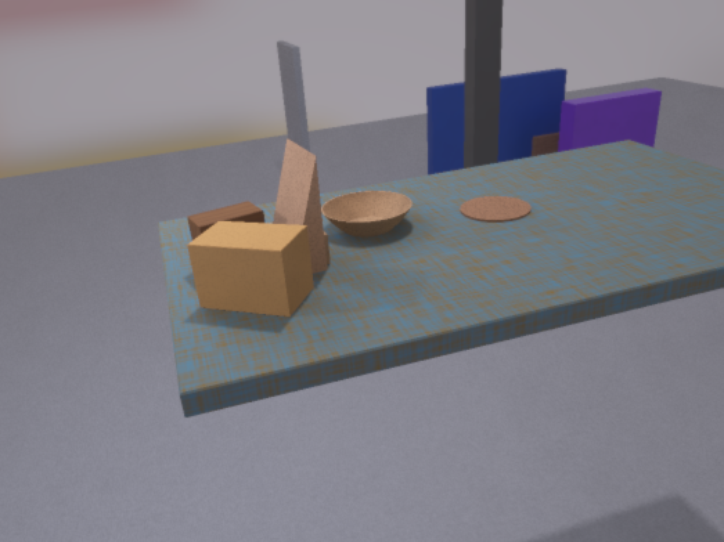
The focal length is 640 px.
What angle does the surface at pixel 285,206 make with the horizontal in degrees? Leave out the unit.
73
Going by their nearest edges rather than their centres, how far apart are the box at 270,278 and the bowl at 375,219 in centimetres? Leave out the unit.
14
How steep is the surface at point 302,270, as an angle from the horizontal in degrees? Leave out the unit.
90
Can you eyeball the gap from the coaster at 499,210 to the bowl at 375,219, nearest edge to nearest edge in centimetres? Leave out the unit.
8
